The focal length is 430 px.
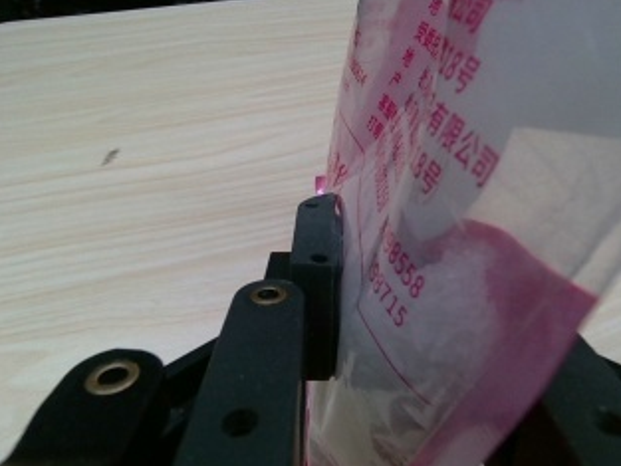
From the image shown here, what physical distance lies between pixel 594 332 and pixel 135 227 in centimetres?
22.1

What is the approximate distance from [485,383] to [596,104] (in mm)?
37

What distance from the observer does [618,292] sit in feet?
0.624

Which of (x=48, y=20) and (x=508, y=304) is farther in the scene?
(x=48, y=20)

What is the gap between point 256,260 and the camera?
0.208 meters

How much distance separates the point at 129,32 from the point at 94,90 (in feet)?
0.302

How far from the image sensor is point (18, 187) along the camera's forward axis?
0.247 metres

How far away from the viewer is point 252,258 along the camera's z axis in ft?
0.686

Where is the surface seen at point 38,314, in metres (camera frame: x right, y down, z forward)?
(-0.117, 0.035, 0.193)

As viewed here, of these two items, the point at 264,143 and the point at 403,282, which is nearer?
the point at 403,282

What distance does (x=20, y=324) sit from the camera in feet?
0.623

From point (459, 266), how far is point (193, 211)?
0.642 ft

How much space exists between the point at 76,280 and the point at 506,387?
200mm

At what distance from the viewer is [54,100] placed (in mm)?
304

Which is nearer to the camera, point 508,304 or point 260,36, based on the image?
point 508,304

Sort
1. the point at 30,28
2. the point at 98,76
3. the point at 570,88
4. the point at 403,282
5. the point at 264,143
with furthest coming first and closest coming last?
1. the point at 30,28
2. the point at 98,76
3. the point at 264,143
4. the point at 403,282
5. the point at 570,88

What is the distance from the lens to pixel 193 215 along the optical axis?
0.229 metres

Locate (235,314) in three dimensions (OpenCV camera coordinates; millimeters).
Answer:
(-12, 14, 73)

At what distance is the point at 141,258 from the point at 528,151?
0.198 metres

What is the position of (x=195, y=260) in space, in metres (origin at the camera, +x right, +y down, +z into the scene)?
(-0.054, 0.013, 0.210)

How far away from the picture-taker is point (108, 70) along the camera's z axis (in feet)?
1.083

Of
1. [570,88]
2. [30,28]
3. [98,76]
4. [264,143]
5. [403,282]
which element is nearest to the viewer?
[570,88]

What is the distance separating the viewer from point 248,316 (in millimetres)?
72
